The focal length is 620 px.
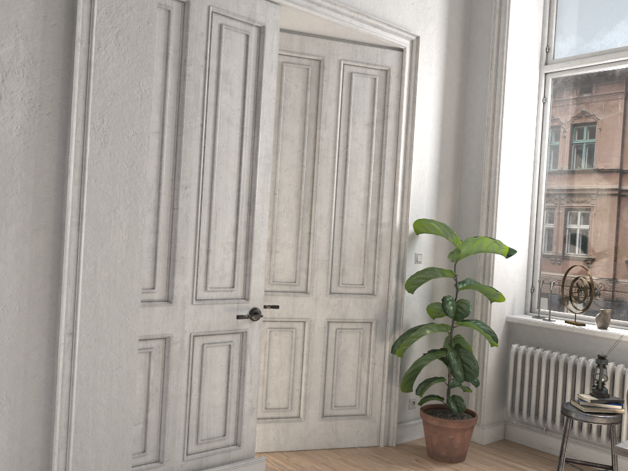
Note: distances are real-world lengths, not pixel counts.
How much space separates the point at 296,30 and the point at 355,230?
1.40 m

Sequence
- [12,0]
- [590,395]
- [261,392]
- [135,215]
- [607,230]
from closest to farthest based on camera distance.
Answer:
[12,0]
[135,215]
[590,395]
[261,392]
[607,230]

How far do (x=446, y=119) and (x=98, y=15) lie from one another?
8.77 feet

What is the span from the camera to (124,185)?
10.0 feet

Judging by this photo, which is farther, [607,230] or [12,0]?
[607,230]

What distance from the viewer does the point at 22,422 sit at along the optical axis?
279cm

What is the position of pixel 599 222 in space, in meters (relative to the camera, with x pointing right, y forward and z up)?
(2.08, 4.46, 0.09)

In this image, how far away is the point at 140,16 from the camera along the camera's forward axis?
308 cm

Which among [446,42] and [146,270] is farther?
[446,42]

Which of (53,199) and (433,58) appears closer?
(53,199)

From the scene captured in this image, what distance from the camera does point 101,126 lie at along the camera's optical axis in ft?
9.75

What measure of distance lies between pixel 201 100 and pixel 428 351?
237cm

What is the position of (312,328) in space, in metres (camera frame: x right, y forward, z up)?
(-0.01, 4.19, -0.63)

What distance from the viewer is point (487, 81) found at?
15.3 ft

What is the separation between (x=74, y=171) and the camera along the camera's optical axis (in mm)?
2889

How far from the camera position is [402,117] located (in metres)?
4.34

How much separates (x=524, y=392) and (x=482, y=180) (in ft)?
5.18

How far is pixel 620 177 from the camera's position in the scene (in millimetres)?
4367

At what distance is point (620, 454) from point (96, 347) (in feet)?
7.58

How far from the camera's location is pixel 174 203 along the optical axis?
129 inches

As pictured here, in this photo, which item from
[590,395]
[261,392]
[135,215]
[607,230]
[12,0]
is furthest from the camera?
[607,230]

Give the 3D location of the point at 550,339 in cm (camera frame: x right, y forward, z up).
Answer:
(172, 446, -76)

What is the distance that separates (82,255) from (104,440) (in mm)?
921
